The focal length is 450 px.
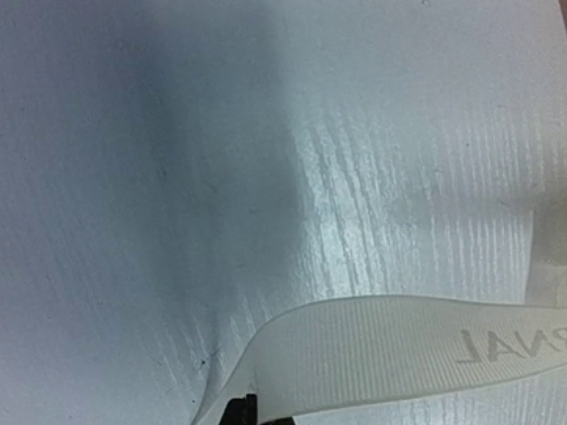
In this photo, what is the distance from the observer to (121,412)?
0.421 feet

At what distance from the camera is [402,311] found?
4.81 inches

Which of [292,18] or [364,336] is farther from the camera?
[364,336]

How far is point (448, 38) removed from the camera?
0.103m

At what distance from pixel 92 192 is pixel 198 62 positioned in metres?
0.042

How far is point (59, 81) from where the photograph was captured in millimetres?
96

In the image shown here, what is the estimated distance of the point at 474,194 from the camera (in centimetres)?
11.7

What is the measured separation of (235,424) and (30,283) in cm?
7.3

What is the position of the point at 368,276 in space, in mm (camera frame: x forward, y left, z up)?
(121, -23, -18)

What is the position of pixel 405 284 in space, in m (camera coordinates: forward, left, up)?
(0.123, -0.035, -0.021)

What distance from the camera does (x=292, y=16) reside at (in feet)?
0.321

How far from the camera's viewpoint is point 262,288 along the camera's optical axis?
119mm

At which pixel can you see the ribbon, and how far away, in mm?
(417, 345), 120 mm

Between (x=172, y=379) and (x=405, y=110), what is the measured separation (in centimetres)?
10.1

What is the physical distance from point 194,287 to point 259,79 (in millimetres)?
57

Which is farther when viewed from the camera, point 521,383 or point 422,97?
point 521,383

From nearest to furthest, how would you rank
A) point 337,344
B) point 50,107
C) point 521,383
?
point 50,107
point 337,344
point 521,383

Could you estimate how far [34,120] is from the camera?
0.322 feet
